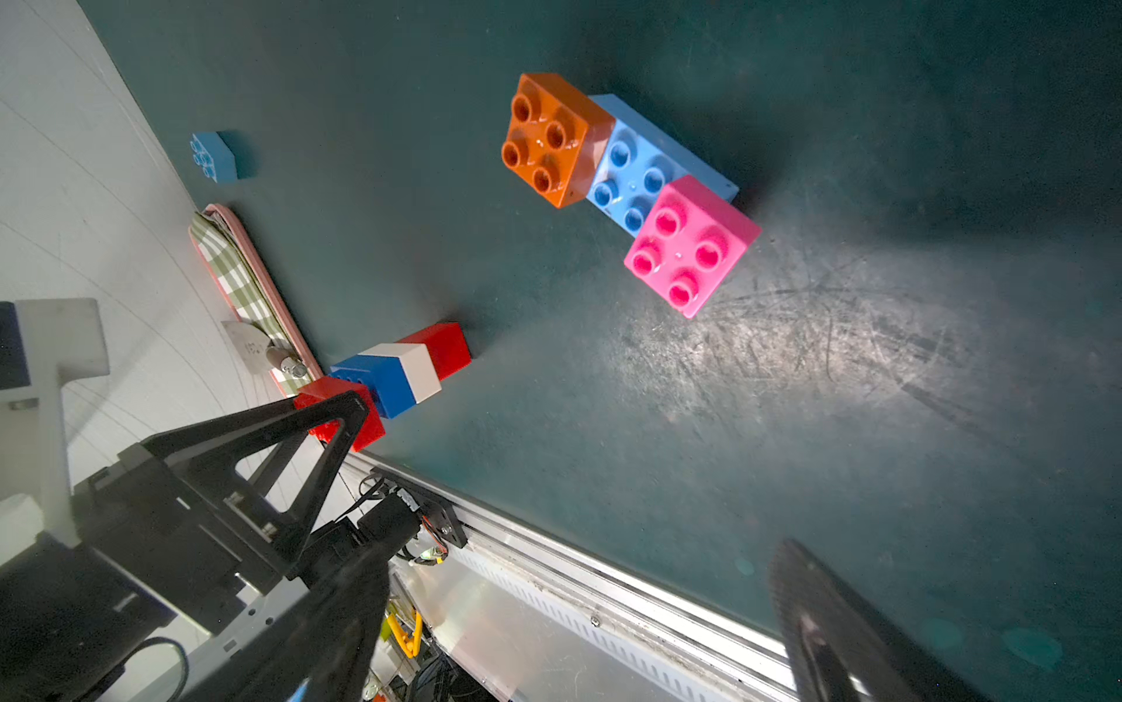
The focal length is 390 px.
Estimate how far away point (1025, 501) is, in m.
0.14
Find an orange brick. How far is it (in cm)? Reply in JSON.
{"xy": [558, 133], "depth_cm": 14.1}
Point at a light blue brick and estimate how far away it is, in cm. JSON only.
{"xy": [212, 152], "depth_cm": 39.9}
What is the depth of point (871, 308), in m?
0.14
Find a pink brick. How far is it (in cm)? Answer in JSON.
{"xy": [695, 237], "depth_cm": 12.8}
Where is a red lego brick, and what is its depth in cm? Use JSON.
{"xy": [446, 342], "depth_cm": 28.6}
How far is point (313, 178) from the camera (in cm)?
33.6
